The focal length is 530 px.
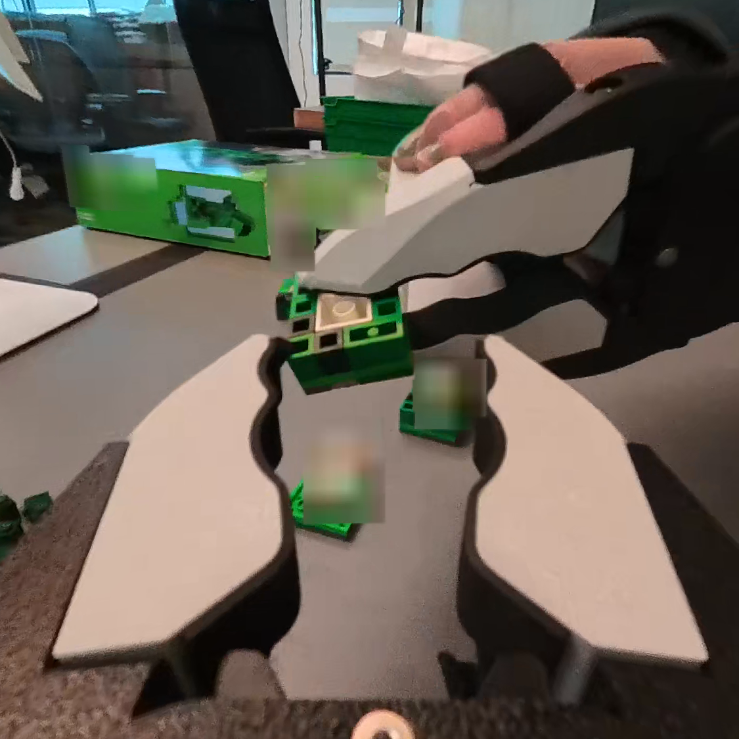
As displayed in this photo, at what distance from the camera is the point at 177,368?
34.9 cm

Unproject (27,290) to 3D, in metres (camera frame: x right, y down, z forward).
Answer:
(-0.286, -0.066, 0.451)

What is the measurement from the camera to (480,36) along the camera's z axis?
12.821 ft

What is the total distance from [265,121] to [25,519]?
1559 millimetres

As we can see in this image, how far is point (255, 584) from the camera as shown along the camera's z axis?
0.223ft

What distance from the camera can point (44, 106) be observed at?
320.8 centimetres

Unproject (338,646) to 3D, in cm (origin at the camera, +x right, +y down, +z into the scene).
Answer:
(-1.0, 9.7, 18.3)

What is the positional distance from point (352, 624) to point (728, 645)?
0.15 meters

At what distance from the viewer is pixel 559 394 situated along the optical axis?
10.4 centimetres

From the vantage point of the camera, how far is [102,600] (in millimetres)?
66

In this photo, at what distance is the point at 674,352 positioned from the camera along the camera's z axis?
1.247ft

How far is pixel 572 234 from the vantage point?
0.476 ft

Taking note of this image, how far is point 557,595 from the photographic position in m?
0.07

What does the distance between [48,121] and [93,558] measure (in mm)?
3958

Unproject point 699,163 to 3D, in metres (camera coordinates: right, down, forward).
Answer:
(0.083, -0.051, 0.132)
